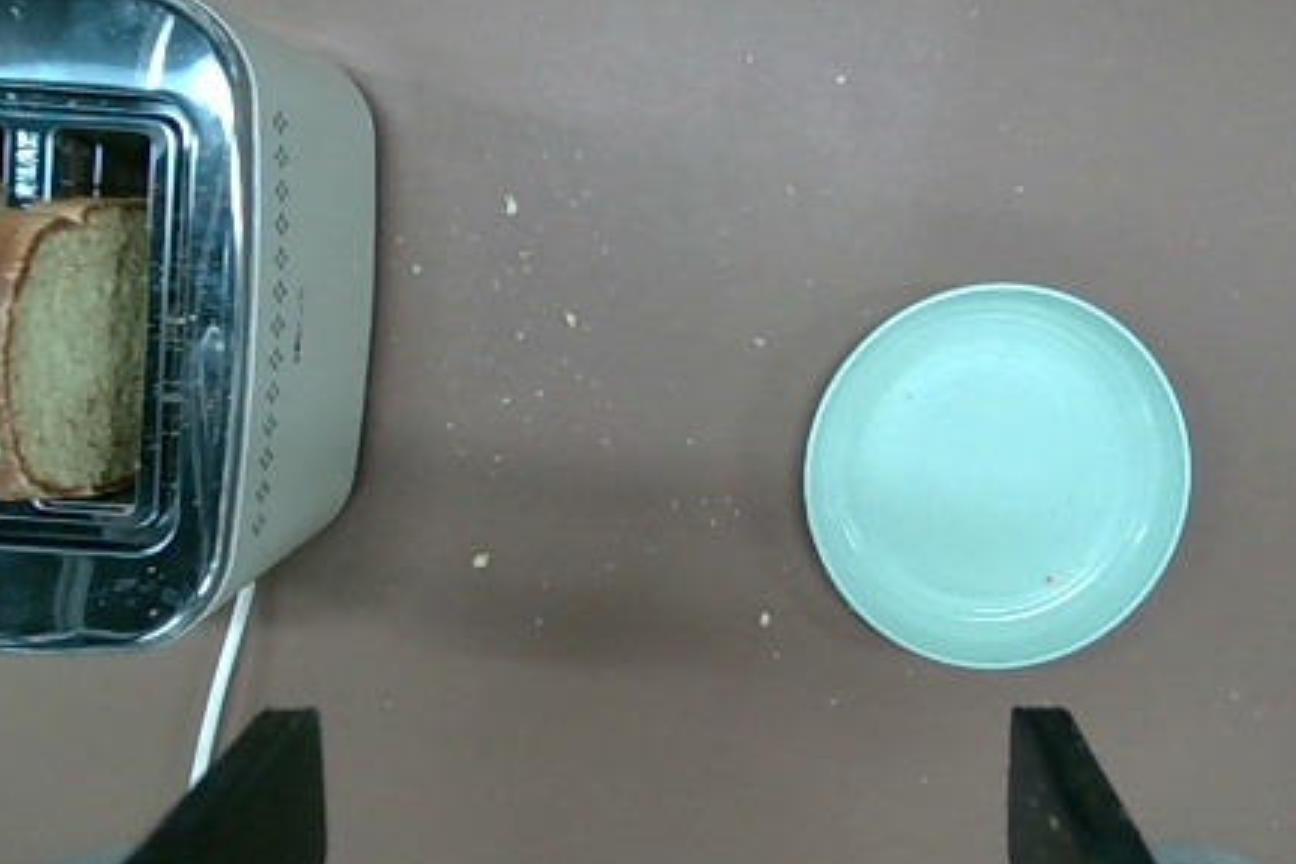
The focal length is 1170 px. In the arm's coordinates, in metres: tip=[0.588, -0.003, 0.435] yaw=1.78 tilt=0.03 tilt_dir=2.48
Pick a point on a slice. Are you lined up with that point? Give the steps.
Slice: at (52, 325)
Going straight down, the gripper lands at: (710, 351)
Gap right in the image ≈ -0.219 m
Gap up in the image ≈ 0.039 m
Image right, in the arm's axes = (cos(yaw), sin(yaw)) = (cos(1.78), sin(1.78)) = (-0.208, 0.978)
Image up, in the arm's axes = (-sin(yaw), cos(yaw)) = (-0.978, -0.208)
Move = gap right × image right + gap up × image up = -0.219 × (-0.208, 0.978) + 0.039 × (-0.978, -0.208) = (0.007, -0.222) m
Goal = tip + move = (0.588, -0.003) + (0.007, -0.222) = (0.595, -0.225) m
Distance to move = √(0.007² + (-0.222)²) = 0.222 m
Lined up (within 0.02 m)? 0.222 ≥ 0.02, so no
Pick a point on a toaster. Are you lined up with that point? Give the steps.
Toaster: at (52, 76)
Going straight down, the gripper lands at: (710, 351)
Gap right in the image ≈ -0.229 m
Gap up in the image ≈ 0.126 m
Image right, in the arm's axes = (cos(yaw), sin(yaw)) = (cos(1.78), sin(1.78)) = (-0.208, 0.978)
Image up, in the arm's axes = (-sin(yaw), cos(yaw)) = (-0.978, -0.208)
Move = gap right × image right + gap up × image up = -0.229 × (-0.208, 0.978) + 0.126 × (-0.978, -0.208) = (-0.076, -0.250) m
Goal = tip + move = (0.588, -0.003) + (-0.076, -0.250) = (0.512, -0.253) m
Distance to move = √((-0.076)² + (-0.250)²) = 0.261 m
Lined up (within 0.02 m)? 0.261 ≥ 0.02, so no
